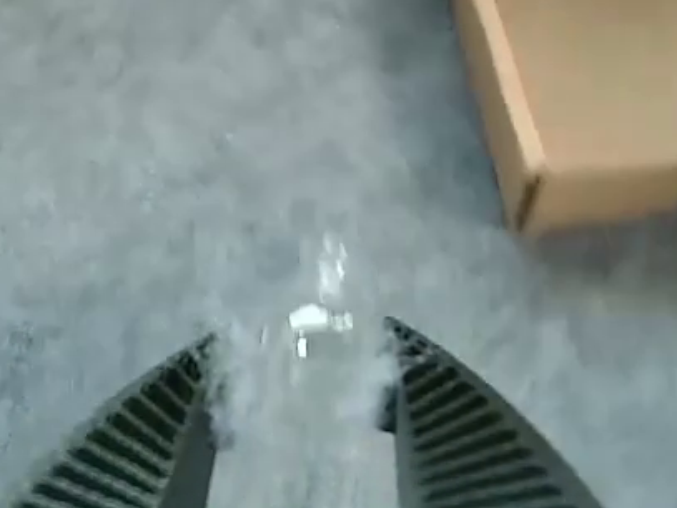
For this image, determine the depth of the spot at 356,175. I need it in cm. Approx. 24.1cm
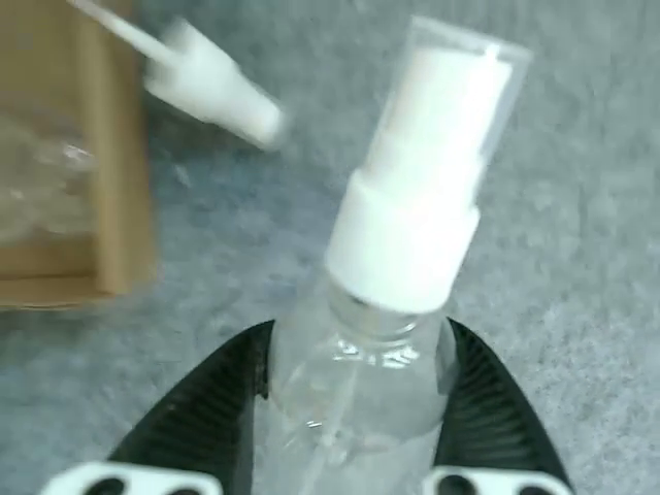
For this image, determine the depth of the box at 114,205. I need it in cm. Approx. 13.0cm
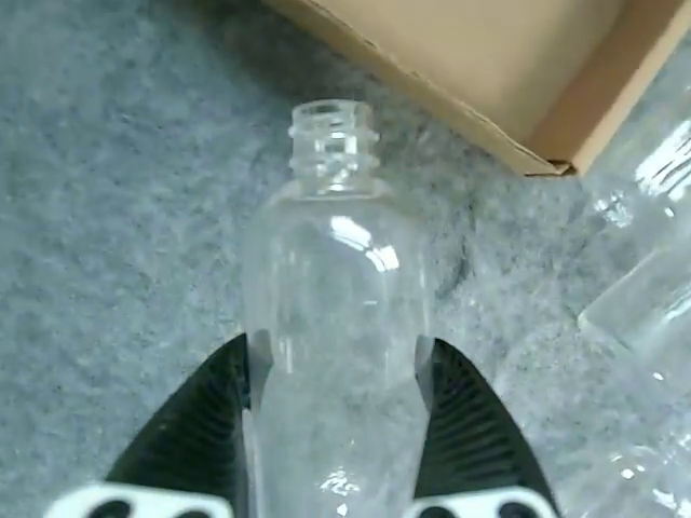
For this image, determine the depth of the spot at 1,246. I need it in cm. Approx. 17.8cm
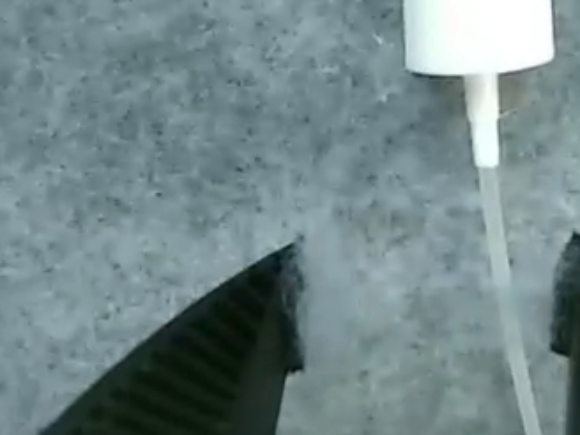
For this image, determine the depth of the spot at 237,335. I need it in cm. Approx. 11.1cm
